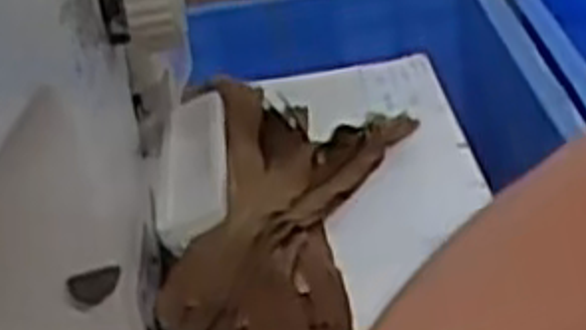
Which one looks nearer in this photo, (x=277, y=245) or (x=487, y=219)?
(x=487, y=219)

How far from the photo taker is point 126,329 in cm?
39.8

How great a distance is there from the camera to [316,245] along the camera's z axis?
1.719ft

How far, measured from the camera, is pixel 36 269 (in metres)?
0.37

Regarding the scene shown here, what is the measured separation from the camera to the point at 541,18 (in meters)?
1.06

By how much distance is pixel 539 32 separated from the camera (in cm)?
106.5

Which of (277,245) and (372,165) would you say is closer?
(277,245)

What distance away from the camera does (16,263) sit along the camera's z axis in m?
0.37

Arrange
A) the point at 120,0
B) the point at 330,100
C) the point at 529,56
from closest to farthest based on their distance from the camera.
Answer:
the point at 120,0 → the point at 330,100 → the point at 529,56

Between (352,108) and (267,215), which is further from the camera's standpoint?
(352,108)

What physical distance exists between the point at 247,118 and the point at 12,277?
24.2 centimetres

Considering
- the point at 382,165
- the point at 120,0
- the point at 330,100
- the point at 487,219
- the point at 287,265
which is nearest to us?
the point at 487,219

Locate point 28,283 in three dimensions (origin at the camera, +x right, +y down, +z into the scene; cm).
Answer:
(-7.8, 3.5, 37.1)

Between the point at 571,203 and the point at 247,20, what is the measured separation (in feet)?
2.43

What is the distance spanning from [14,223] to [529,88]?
0.89 m

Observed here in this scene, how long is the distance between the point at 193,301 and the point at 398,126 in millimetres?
181

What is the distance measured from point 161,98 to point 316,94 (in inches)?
6.51

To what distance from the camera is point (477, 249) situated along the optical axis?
0.36m

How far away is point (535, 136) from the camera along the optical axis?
1219 millimetres

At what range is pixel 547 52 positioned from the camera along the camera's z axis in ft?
3.61

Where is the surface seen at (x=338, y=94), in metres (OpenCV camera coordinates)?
(0.024, -0.037, 0.670)

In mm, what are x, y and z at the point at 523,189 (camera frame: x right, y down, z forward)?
(68, 7, 377)

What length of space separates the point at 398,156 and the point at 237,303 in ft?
0.51
